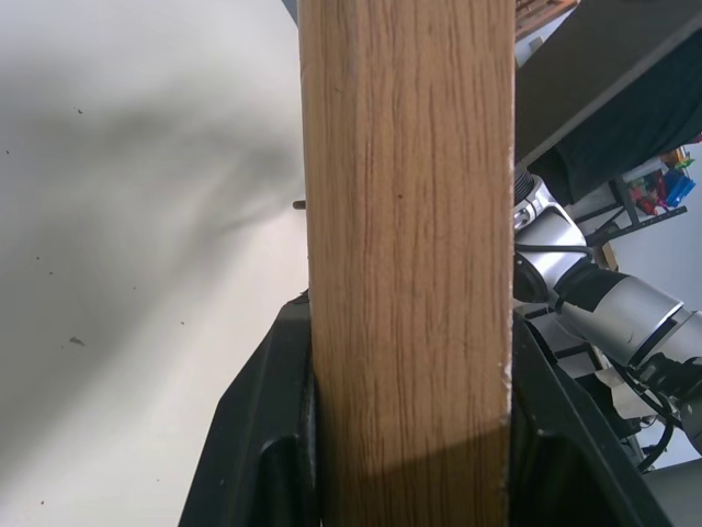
Q: Where along the depth axis is the spot at (473, 378), counting from the camera in millimetres? A rough figure will do. Return JSON.
A: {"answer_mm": 62}
Q: Which one's nearer, the spot at (20, 309) or the spot at (376, 464)? Return JSON.
A: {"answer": "spot at (376, 464)"}
Q: Which sits closer to the camera, the spot at (134, 35) or the spot at (127, 293), in this frame? Return JSON.
A: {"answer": "spot at (127, 293)"}
Q: At what distance from the camera does the spot at (174, 365) appear in millimetres? A rough figure will do. Return JSON.
A: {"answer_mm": 234}
Q: camera to the spot at (81, 230) distance pls
Answer in millimetres. A rough figure will do. Return JSON.
A: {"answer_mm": 218}
Q: Judging from the image, how far is the spot at (134, 35) from the spot at (376, 464) in millimetres? A rough figure will do. Return JSON.
A: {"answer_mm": 345}
